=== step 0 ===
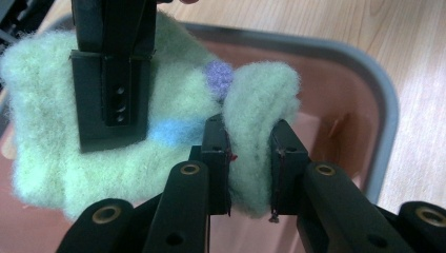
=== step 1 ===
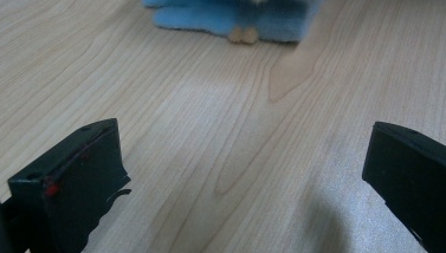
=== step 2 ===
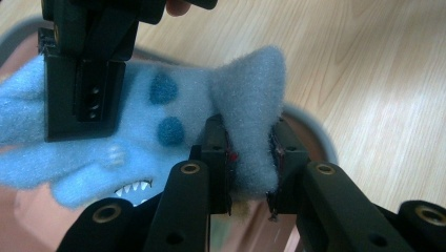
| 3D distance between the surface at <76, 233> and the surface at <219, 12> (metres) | 0.267 |
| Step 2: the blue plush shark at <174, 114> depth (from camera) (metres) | 0.094 |
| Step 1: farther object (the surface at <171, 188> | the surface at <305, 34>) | surface at <305, 34> |
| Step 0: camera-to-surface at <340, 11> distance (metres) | 0.209 |
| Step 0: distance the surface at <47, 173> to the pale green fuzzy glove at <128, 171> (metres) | 0.029 |
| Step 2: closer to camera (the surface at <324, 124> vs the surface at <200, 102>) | surface at <200, 102> |
